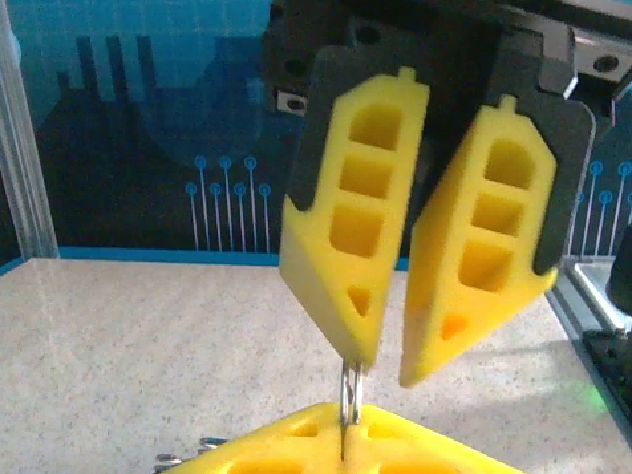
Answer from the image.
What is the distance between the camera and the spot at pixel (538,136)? 11.2 cm.
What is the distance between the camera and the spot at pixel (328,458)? 7.1 cm.
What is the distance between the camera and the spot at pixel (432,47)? 12.4 cm.
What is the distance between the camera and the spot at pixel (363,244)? 11.6 cm.
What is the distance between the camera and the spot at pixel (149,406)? 43.4 cm.
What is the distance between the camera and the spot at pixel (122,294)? 63.8 cm.
